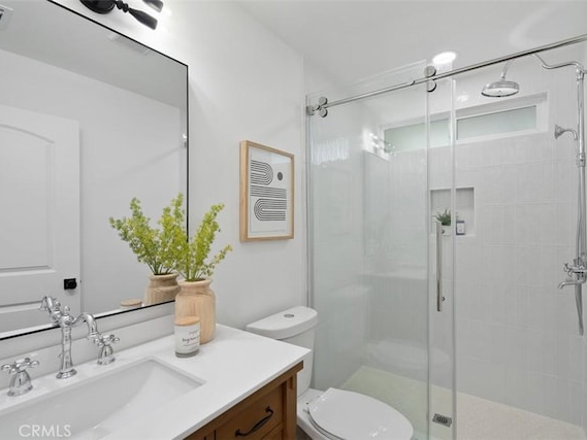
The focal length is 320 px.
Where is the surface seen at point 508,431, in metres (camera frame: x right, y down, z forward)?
(1.41, 1.39, 2.04)

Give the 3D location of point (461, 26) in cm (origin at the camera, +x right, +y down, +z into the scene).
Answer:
(99, -115, 184)

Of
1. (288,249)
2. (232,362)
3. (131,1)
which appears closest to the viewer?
(232,362)

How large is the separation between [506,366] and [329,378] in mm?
1376

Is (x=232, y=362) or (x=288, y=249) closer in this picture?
(x=232, y=362)

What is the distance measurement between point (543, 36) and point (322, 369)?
101 inches

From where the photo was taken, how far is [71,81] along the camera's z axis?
3.58 feet

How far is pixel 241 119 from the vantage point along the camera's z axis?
1.73 metres

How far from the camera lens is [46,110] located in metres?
1.03

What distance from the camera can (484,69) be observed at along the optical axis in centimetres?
237

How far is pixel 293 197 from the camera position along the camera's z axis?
6.70 feet

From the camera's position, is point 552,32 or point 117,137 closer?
point 117,137

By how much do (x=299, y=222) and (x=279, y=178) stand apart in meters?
0.36

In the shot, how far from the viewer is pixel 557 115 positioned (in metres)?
2.17

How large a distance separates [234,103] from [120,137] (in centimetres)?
67

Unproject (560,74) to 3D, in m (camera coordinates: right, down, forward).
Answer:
(1.87, -1.01, 2.15)

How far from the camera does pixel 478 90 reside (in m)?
2.49

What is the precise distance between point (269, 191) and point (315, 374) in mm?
1271

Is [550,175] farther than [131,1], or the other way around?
[550,175]

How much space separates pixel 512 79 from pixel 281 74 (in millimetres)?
1780

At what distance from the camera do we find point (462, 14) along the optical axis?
1.73 meters

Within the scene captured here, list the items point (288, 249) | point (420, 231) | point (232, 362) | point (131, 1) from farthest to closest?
point (288, 249) > point (420, 231) > point (131, 1) > point (232, 362)

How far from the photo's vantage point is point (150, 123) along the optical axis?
1.30 metres
